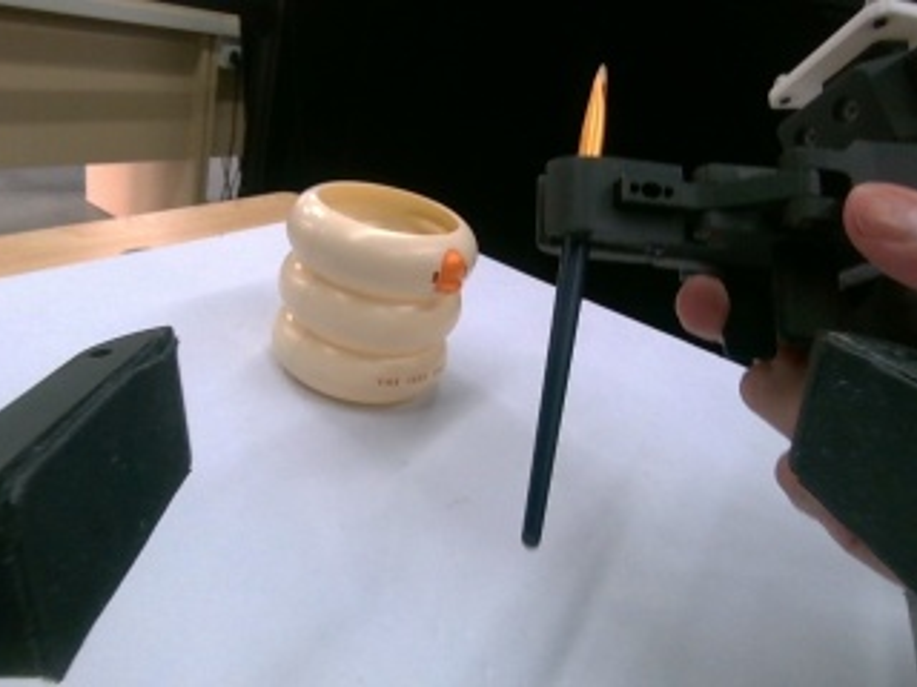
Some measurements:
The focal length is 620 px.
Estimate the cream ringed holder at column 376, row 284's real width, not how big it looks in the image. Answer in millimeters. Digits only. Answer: 95
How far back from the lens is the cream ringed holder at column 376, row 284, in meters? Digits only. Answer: 0.302
